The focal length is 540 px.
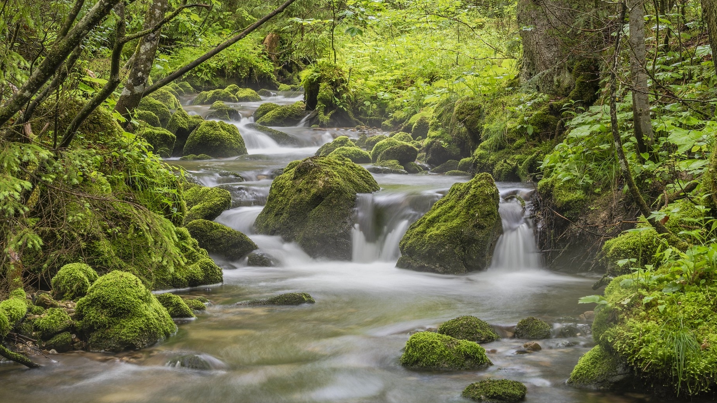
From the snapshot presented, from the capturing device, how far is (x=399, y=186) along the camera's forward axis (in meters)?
12.3

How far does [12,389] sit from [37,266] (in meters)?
1.93

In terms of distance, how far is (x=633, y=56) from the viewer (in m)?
5.67

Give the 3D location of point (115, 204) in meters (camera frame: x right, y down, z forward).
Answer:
(-1.37, 0.02, 3.05)

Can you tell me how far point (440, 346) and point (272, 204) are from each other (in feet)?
21.8

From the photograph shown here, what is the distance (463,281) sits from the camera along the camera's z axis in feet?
28.5

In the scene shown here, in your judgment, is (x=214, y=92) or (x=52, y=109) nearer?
(x=52, y=109)

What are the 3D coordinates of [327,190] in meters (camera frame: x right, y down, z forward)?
(-0.61, -0.23, 10.73)

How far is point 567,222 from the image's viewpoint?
850cm

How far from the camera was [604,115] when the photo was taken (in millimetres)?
7188

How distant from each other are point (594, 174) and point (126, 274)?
20.5 feet

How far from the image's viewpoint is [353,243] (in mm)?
10512

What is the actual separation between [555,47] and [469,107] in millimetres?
3432

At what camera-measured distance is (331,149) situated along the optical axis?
16.8m

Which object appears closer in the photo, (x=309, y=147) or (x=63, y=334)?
(x=63, y=334)

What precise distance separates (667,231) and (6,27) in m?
4.93

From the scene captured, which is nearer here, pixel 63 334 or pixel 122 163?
pixel 63 334

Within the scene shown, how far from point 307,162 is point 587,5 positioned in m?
5.96

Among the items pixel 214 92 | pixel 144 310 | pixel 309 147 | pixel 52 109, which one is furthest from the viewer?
pixel 214 92

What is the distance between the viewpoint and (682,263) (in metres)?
4.24

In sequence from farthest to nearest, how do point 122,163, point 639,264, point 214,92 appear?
point 214,92
point 122,163
point 639,264

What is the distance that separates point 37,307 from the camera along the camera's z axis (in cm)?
535

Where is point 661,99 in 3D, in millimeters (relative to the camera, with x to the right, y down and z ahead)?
(3909, -1313, 6843)
